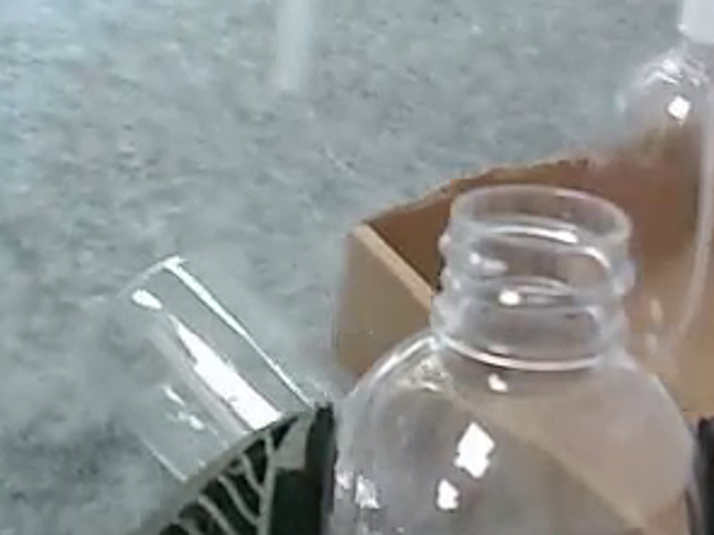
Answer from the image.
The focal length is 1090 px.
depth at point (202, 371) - 0.287 meters.
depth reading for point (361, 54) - 0.423 meters.
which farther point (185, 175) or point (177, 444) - Point (185, 175).
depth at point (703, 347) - 0.324 meters.
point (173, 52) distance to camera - 0.395 meters.
